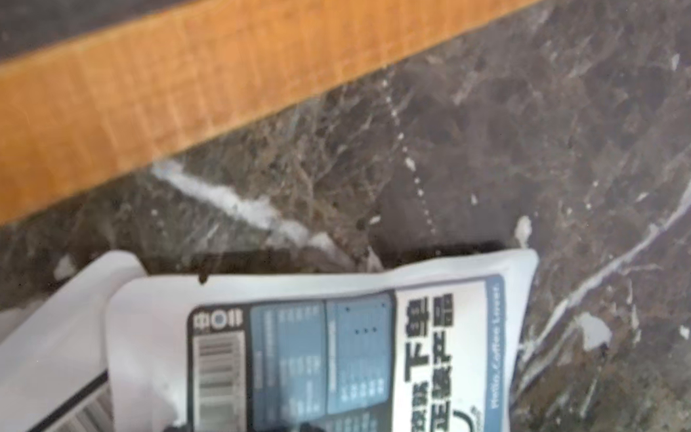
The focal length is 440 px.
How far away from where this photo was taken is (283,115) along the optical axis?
9.9cm

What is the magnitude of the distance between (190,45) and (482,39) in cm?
8.7

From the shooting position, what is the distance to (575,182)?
157 millimetres

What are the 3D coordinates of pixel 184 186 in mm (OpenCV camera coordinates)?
(-35, -6, 89)

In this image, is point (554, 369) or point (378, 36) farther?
point (554, 369)

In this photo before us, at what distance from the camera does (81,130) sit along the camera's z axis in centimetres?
5.7

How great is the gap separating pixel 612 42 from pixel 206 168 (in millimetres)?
130

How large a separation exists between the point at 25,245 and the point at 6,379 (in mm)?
25

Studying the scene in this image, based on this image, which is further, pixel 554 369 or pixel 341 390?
pixel 554 369

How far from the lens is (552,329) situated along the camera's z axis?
6.49 inches

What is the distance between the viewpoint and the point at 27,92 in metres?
0.052

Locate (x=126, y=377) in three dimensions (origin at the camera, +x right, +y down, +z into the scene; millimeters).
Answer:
(-44, 30, 81)

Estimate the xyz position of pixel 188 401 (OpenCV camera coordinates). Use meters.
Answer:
(-0.032, 0.035, 0.085)

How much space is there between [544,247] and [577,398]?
0.196 feet

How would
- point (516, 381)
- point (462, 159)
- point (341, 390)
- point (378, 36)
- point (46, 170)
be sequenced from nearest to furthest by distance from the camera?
point (46, 170) → point (378, 36) → point (341, 390) → point (462, 159) → point (516, 381)

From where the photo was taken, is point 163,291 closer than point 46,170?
No

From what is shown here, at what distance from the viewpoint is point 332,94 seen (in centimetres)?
10.4

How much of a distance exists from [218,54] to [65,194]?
3.1cm

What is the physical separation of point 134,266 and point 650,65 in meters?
0.168

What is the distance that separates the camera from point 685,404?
0.220 meters

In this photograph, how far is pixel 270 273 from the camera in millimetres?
104

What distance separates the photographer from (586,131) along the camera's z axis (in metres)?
0.155

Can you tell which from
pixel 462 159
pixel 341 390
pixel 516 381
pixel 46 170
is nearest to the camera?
pixel 46 170
